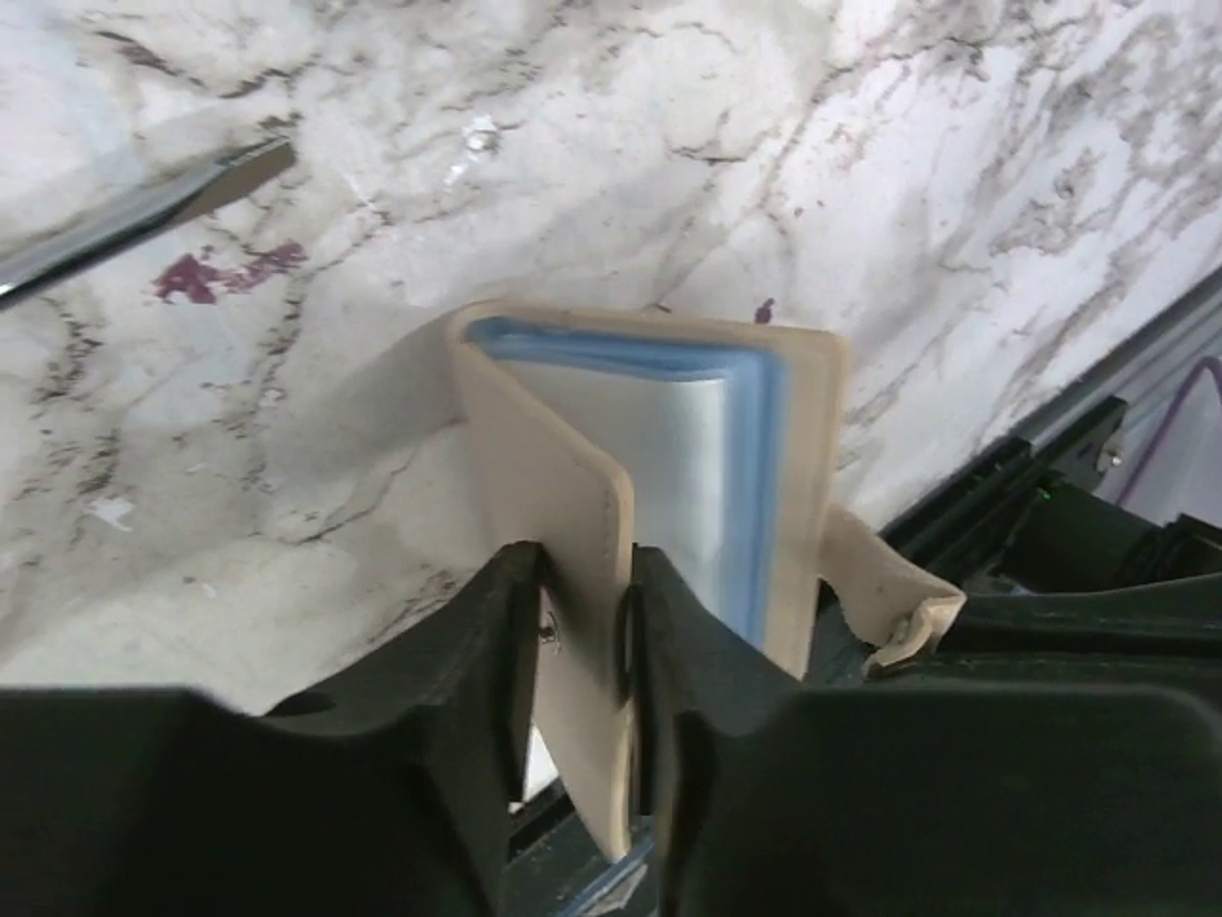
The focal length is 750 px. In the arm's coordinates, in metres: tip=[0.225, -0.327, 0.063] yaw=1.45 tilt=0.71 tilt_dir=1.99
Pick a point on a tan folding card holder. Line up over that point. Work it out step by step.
Tan folding card holder: at (562, 495)
Spot straight below the gripper: (510, 499)
Error right in the image ≈ -0.007 m (as if seen from straight overhead; perspective puts the point's pixel right of the landing spot)
Error up in the image ≈ 0.020 m
Image right, in the arm's axes = (cos(yaw), sin(yaw)) = (cos(1.45), sin(1.45)) = (0.121, 0.993)
Image up, in the arm's axes = (-sin(yaw), cos(yaw)) = (-0.993, 0.121)
Move = error right × image right + error up × image up = -0.007 × (0.121, 0.993) + 0.020 × (-0.993, 0.121) = (-0.021, -0.005) m
Target = tip + move = (0.225, -0.327) + (-0.021, -0.005) = (0.204, -0.332) m
Distance to move = √((-0.021)² + (-0.005)²) = 0.022 m
Lined up before moving (within 0.02 m)? 0.022 ≥ 0.02, so no
